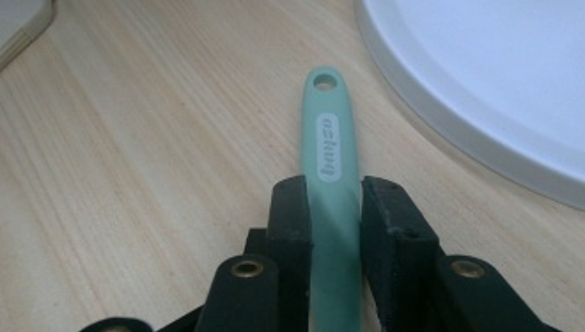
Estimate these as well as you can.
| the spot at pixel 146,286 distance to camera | 111 mm |
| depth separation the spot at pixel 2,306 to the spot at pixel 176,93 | 36 mm |
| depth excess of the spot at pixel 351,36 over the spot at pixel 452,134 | 31 mm |
